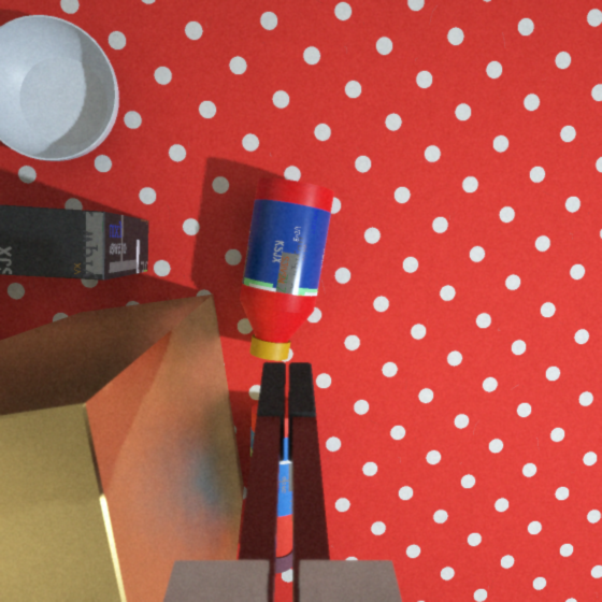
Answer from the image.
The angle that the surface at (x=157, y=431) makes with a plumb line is 0°.
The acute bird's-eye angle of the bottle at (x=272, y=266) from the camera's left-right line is 80°.
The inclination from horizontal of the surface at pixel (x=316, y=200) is 31°.
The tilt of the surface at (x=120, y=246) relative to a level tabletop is 90°.
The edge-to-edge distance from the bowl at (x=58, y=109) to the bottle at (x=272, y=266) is 108 mm.
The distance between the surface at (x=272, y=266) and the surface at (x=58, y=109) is 201 mm.
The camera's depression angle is 82°.
